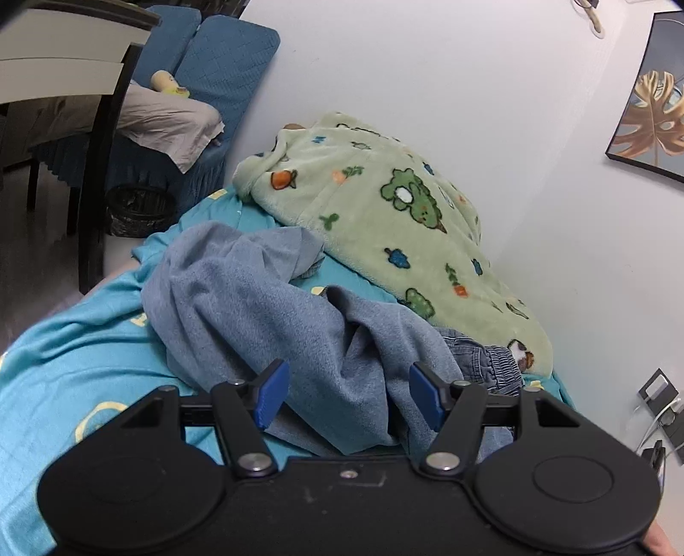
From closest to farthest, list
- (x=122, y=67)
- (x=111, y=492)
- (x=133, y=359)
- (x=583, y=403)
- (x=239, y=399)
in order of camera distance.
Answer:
(x=111, y=492) < (x=239, y=399) < (x=133, y=359) < (x=122, y=67) < (x=583, y=403)

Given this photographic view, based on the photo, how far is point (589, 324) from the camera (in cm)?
74.0

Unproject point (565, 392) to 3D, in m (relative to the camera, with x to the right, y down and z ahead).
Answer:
(0.571, 0.260, 0.674)

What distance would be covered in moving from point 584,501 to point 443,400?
64 mm

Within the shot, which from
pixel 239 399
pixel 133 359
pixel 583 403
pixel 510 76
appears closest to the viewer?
pixel 239 399

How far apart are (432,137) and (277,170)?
73.4cm

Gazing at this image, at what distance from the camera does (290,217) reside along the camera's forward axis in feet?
1.99

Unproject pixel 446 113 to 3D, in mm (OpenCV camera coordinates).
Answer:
(365, -677, 1023)

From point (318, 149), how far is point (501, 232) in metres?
0.92

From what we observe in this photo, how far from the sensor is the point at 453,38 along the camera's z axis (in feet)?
2.84

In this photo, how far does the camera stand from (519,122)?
1016 mm

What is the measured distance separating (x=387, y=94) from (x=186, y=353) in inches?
43.95

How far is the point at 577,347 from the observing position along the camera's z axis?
2.470ft

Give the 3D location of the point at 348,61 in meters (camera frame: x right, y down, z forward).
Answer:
(-0.004, -0.842, 0.931)

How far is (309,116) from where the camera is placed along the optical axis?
1.03 metres

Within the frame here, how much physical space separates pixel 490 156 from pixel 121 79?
123.5 centimetres

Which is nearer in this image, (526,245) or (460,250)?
(460,250)

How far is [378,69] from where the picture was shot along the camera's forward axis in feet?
3.10

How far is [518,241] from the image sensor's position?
1.21 m

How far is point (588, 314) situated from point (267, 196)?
3.023 feet

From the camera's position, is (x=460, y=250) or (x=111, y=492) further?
(x=460, y=250)

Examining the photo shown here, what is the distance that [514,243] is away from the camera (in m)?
1.24

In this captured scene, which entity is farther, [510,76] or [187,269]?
[510,76]
